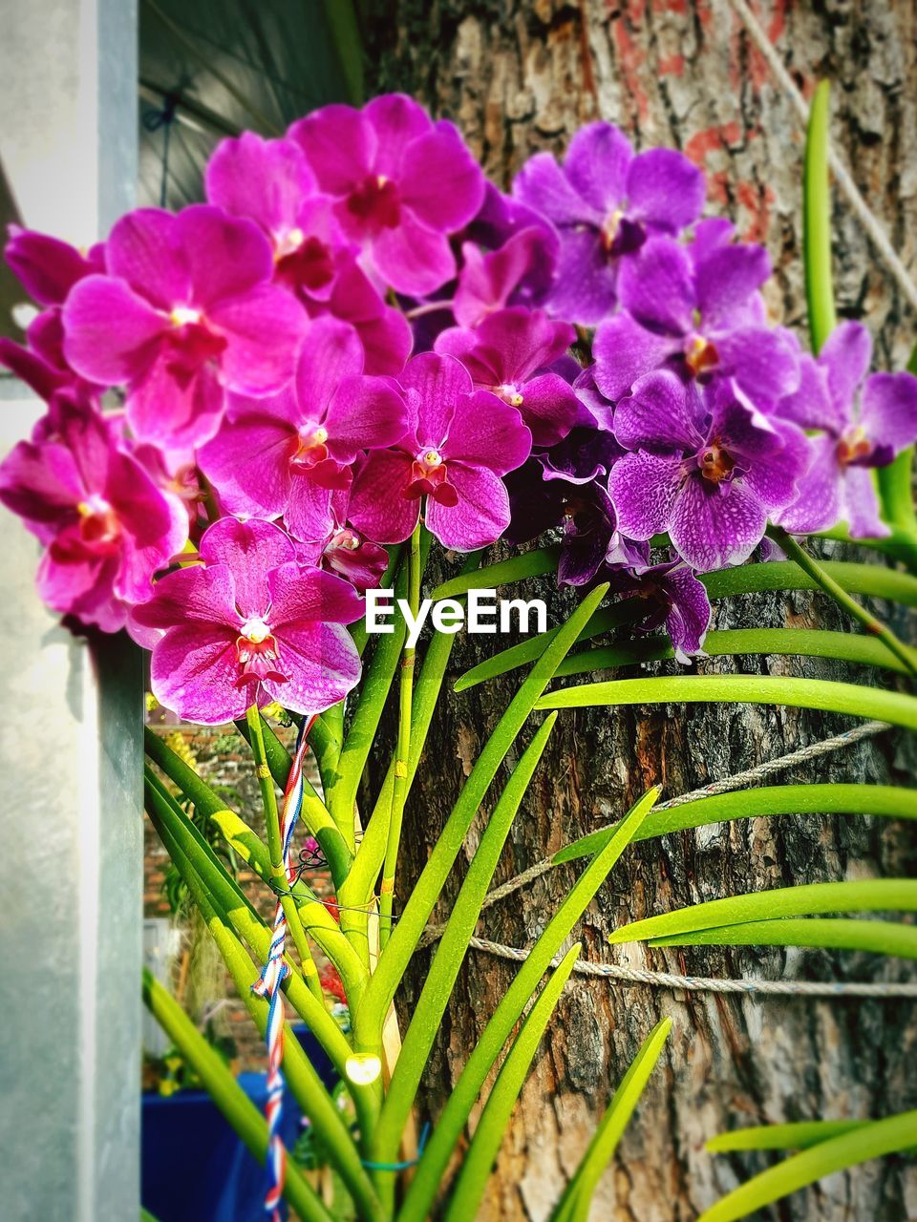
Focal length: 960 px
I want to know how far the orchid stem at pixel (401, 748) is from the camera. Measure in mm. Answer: 381 millimeters
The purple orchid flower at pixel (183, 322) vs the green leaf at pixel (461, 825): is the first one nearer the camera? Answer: Yes
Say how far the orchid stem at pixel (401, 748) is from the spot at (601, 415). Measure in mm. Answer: 152 millimeters
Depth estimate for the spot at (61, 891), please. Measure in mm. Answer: 332 millimeters
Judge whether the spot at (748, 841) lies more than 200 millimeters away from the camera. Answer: Yes
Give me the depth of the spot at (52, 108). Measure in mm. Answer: 365 millimeters
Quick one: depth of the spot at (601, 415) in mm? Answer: 374 millimeters
